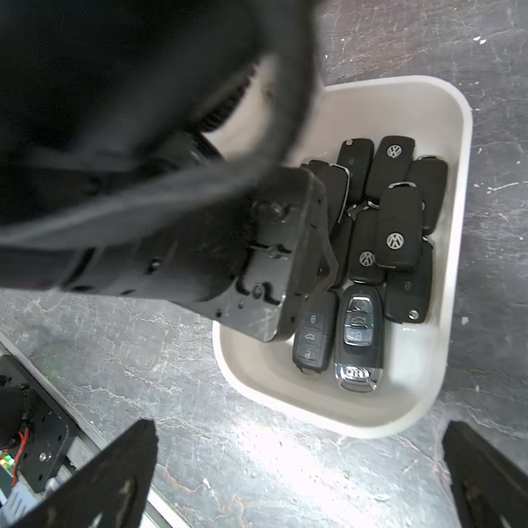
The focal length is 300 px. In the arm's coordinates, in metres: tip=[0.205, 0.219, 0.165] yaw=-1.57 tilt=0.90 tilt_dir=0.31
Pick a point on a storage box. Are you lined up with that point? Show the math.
Storage box: pixel (418, 107)
Going straight down, the gripper lands at: (366, 413)
Gap right in the image ≈ 0.059 m
Gap up in the image ≈ 0.218 m
Image right, in the arm's axes = (cos(yaw), sin(yaw)) = (cos(-1.57), sin(-1.57)) = (0.001, -1.000)
Image up, in the arm's axes = (-sin(yaw), cos(yaw)) = (1.000, 0.001)
Move = gap right × image right + gap up × image up = 0.059 × (0.001, -1.000) + 0.218 × (1.000, 0.001) = (0.218, -0.059) m
Goal = tip + move = (0.205, 0.219) + (0.218, -0.059) = (0.423, 0.160) m
Distance to move = √(0.218² + (-0.059)²) = 0.226 m
Lined up (within 0.02 m)? 0.226 ≥ 0.02, so no
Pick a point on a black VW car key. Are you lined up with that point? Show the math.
Black VW car key: pixel (400, 211)
Going straight down, the gripper lands at: (366, 413)
Gap right in the image ≈ 0.035 m
Gap up in the image ≈ 0.136 m
Image right, in the arm's axes = (cos(yaw), sin(yaw)) = (cos(-1.57), sin(-1.57)) = (0.001, -1.000)
Image up, in the arm's axes = (-sin(yaw), cos(yaw)) = (1.000, 0.001)
Move = gap right × image right + gap up × image up = 0.035 × (0.001, -1.000) + 0.136 × (1.000, 0.001) = (0.136, -0.035) m
Goal = tip + move = (0.205, 0.219) + (0.136, -0.035) = (0.341, 0.184) m
Distance to move = √(0.136² + (-0.035)²) = 0.140 m
Lined up (within 0.02 m)? 0.140 ≥ 0.02, so no
